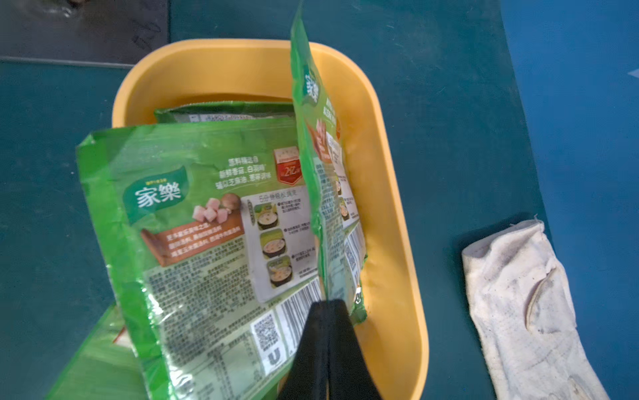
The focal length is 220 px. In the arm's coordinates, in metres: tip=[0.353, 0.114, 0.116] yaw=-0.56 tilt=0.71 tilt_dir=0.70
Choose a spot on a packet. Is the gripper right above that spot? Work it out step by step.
Packet: pixel (196, 193)
Going straight down, the gripper lands at: (300, 290)
Offset right in the picture ≈ -0.062 m
Offset up in the picture ≈ 0.051 m
Picture right, in the arm's axes = (cos(yaw), sin(yaw)) = (cos(-0.56), sin(-0.56)) = (0.847, -0.531)
Picture up, in the arm's axes = (-sin(yaw), cos(yaw)) = (0.531, 0.847)
Move = offset right × picture right + offset up × picture up = -0.062 × (0.847, -0.531) + 0.051 × (0.531, 0.847) = (-0.025, 0.076) m
New position = tip + move = (0.353, 0.114) + (-0.025, 0.076) = (0.328, 0.190) m
Length of the move = √((-0.025)² + 0.076²) = 0.080 m
Lined up (within 0.02 m)? 0.080 ≥ 0.02, so no
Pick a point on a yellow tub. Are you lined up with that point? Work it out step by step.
Yellow tub: pixel (203, 70)
Going straight down, the gripper lands at: (300, 290)
Offset right in the picture ≈ -0.070 m
Offset up in the picture ≈ 0.133 m
Picture right, in the arm's axes = (cos(yaw), sin(yaw)) = (cos(-0.56), sin(-0.56)) = (0.847, -0.531)
Picture up, in the arm's axes = (-sin(yaw), cos(yaw)) = (0.531, 0.847)
Move = offset right × picture right + offset up × picture up = -0.070 × (0.847, -0.531) + 0.133 × (0.531, 0.847) = (0.011, 0.150) m
New position = tip + move = (0.353, 0.114) + (0.011, 0.150) = (0.364, 0.264) m
Length of the move = √(0.011² + 0.150²) = 0.150 m
Lined up (within 0.02 m)? 0.150 ≥ 0.02, so no
